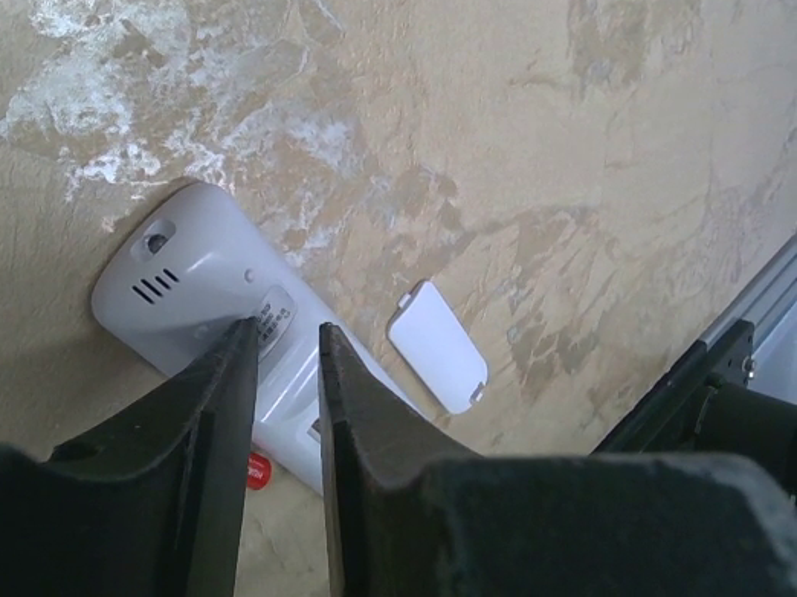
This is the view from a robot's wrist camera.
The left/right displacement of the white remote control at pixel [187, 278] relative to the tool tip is 0.023 m left.
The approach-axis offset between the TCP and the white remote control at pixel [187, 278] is 0.006 m.
